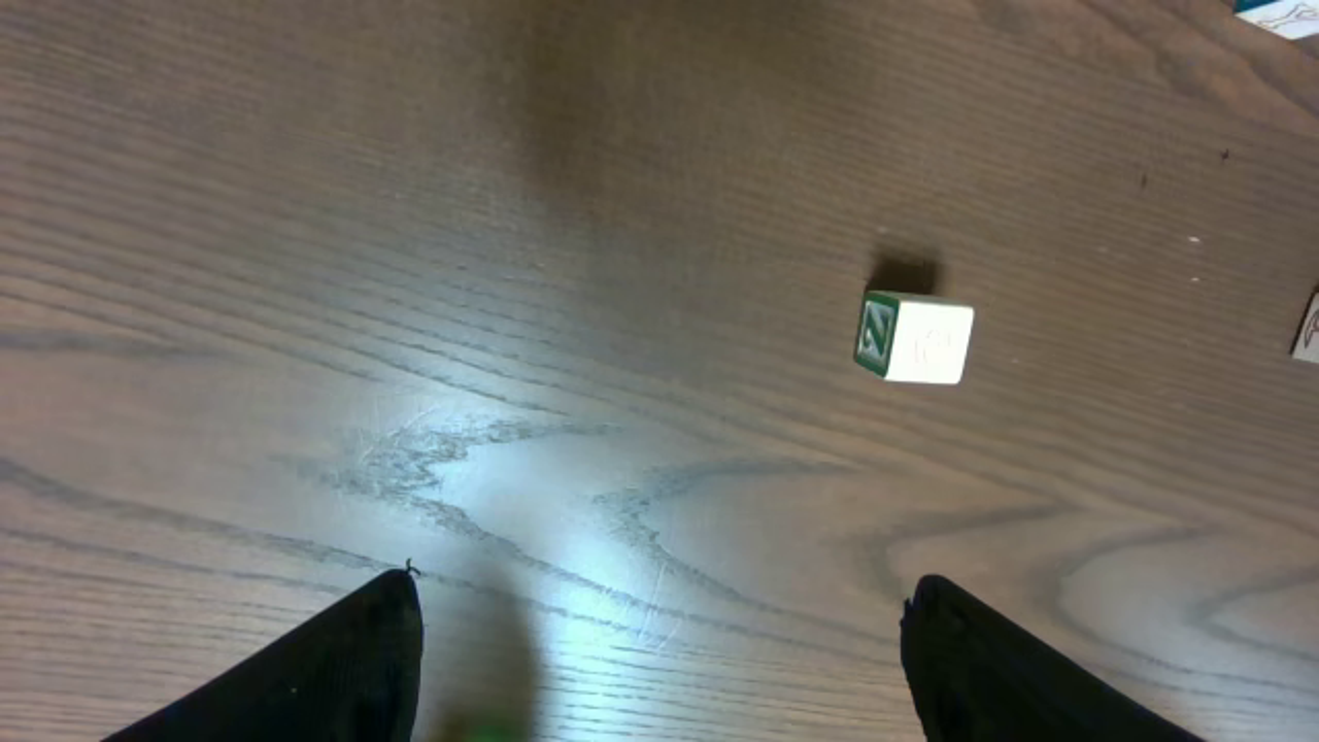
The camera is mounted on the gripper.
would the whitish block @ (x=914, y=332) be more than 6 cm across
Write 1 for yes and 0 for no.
0

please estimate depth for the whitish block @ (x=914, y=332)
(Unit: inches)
That's 9.4 in.

